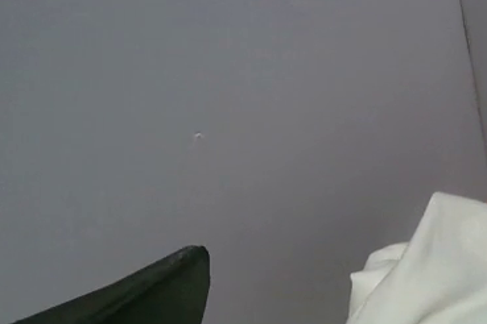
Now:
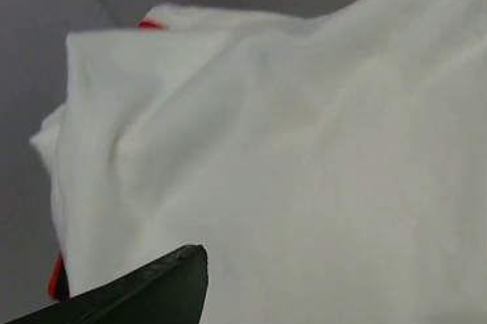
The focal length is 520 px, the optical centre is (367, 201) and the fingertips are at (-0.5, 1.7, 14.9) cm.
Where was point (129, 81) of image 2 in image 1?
[464, 261]
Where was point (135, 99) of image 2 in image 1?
[459, 284]
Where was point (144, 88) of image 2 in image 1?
[473, 276]
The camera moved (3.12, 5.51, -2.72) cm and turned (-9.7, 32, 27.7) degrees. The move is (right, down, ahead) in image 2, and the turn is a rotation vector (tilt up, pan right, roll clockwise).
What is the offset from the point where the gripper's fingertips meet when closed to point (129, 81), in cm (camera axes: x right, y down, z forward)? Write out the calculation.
Same point in image 1: (464, 261)
Lens distortion: small
With the camera's turn undone = (464, 261) rotated by (9.7, -32, -27.7) degrees = (170, 193)
Shift in y = 193 − 81 = 112 px
Pixels from centre = 193 − 201 = -8 px
Depth = (focal length × move down − pixels from centre × move ahead) ÷ shift = (520 × 5.51 − (-8) × (-2.72)) ÷ 112 = (2865.2 − 21.76) ÷ 112 = 2843.44 ÷ 112 = 25.4 cm
Right of the camera = (x − centre x) × depth ÷ focal length = (129 − 367) × 25.4 ÷ 520 = -11.6 cm
Down from the camera = (y − centre y) × depth ÷ focal length = (81 − 201) × 25.4 ÷ 520 = -5.9 cm
Offset = (right, down, depth) − fingertips = (-11.6, -5.9, 25.4) − (-0.5, 1.7, 14.9) = (-11.1, -7.6, 10.5) cm
Between the fingers? no
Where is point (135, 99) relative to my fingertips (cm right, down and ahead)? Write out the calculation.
Same point in image 1: (459, 284)
Lens distortion: small
With the camera's turn undone = (459, 284) rotated by (9.7, -32, -27.7) degrees = (177, 217)
Shift in y = 217 − 99 = 118 px
Pixels from centre = 217 − 201 = 16 px
Depth = (focal length × move down − pixels from centre × move ahead) ÷ shift = (520 × 5.51 − 16 × (-2.72)) ÷ 118 = (2865.2 − (-43.52)) ÷ 118 = 2908.72 ÷ 118 = 24.7 cm
Right of the camera = (x − centre x) × depth ÷ focal length = (135 − 367) × 24.7 ÷ 520 = -11.0 cm
Down from the camera = (y − centre y) × depth ÷ focal length = (99 − 201) × 24.7 ÷ 520 = -4.8 cm
Offset = (right, down, depth) − fingertips = (-11.0, -4.8, 24.7) − (-0.5, 1.7, 14.9) = (-10.5, -6.5, 9.8) cm
Between the fingers? no
